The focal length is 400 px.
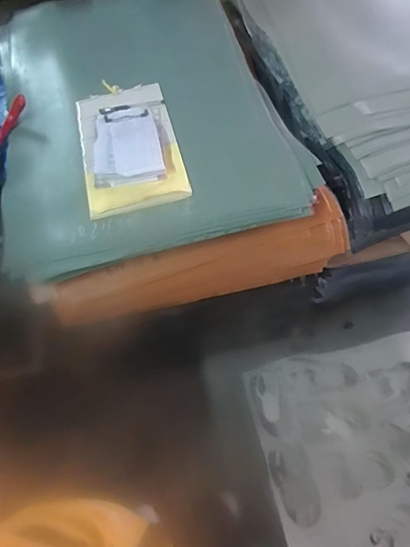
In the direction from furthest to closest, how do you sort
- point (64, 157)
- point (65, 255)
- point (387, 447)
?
point (387, 447)
point (64, 157)
point (65, 255)

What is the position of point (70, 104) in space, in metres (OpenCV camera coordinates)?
(-0.318, -0.397, 0.945)

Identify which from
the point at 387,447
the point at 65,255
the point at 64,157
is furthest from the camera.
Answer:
the point at 387,447

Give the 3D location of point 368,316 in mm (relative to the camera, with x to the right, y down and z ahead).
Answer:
(577, 151, 1417)

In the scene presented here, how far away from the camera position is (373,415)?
106.3cm

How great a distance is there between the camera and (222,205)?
1.05m

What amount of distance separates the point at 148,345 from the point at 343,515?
2.207ft

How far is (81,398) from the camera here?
1203mm

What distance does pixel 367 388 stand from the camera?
110.8 cm

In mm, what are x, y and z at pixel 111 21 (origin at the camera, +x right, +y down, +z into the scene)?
(-251, -676, 1075)

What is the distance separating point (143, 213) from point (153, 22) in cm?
65.9

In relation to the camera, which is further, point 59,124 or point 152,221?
point 59,124

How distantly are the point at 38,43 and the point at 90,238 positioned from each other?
0.66 meters

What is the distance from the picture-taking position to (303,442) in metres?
1.07

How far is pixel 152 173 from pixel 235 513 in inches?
35.43

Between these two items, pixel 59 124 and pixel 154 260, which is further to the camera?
pixel 59 124

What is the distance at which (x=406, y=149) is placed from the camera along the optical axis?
90.0 cm

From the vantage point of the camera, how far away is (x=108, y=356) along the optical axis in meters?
1.21

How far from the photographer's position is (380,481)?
101.1cm

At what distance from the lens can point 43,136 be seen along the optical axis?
0.93 meters

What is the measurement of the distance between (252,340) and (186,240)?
1.807 ft

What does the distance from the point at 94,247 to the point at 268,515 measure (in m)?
0.82

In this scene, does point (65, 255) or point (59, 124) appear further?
point (59, 124)
